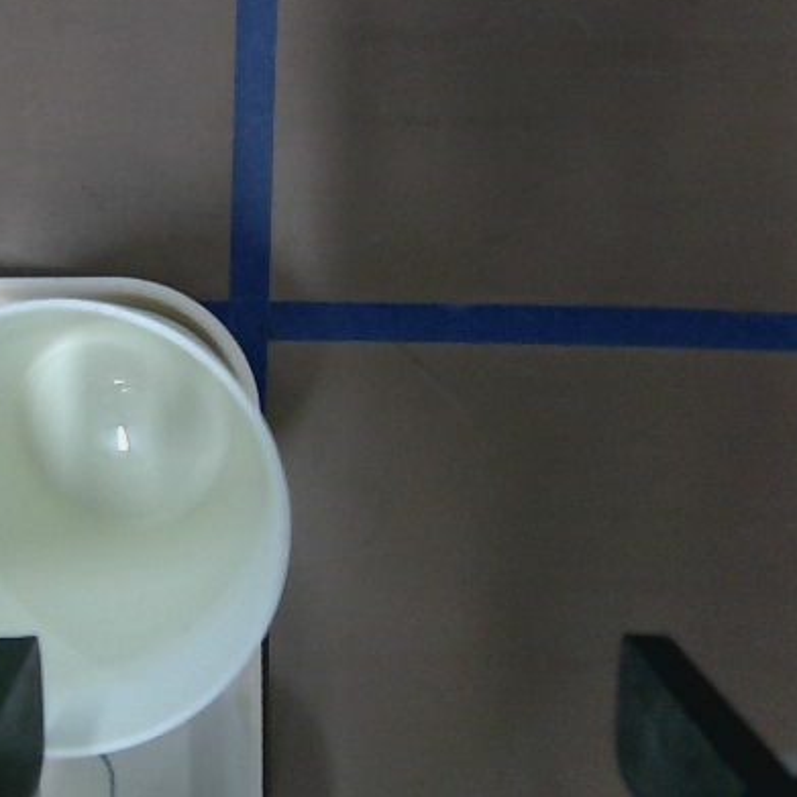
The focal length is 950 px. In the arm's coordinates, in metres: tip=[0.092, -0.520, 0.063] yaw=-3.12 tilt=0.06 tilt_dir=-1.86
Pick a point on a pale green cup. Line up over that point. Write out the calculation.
Pale green cup: pixel (62, 518)
Where the gripper would land: (313, 527)
Error right in the image ≈ -0.061 m
Error up in the image ≈ 0.006 m
Image right, in the arm's axes = (cos(yaw), sin(yaw)) = (cos(-3.12), sin(-3.12)) = (-1.000, -0.022)
Image up, in the arm's axes = (-sin(yaw), cos(yaw)) = (0.022, -1.000)
Move = error right · image right + error up · image up = -0.061 · (-1.000, -0.022) + 0.006 · (0.022, -1.000) = (0.061, -0.005) m
New position = tip + move = (0.092, -0.520) + (0.061, -0.005) = (0.153, -0.525) m
Distance to move = √(0.061² + (-0.005)²) = 0.061 m
Lined up before the move (within 0.02 m)? 0.061 ≥ 0.02, so no
